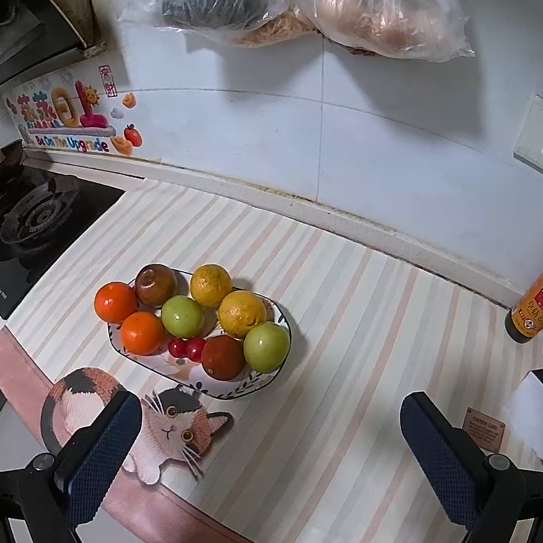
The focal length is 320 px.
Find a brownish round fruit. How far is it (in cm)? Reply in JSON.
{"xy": [222, 357], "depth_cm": 36.7}
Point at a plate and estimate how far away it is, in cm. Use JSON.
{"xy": [182, 371], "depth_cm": 40.5}
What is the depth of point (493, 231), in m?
0.378
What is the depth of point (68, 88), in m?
0.542
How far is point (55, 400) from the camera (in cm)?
39.4
